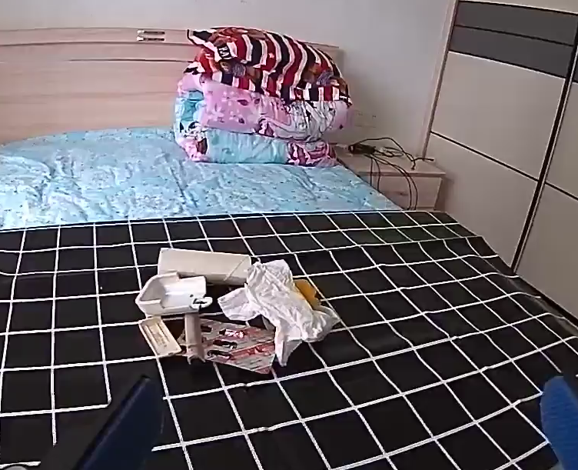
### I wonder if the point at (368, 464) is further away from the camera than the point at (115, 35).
no

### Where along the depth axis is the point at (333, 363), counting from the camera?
0.38m

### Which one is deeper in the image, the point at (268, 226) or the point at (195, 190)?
the point at (195, 190)

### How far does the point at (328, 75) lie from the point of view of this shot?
1.69m

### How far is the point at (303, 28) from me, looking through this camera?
1.89m

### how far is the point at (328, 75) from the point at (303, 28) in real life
0.36m

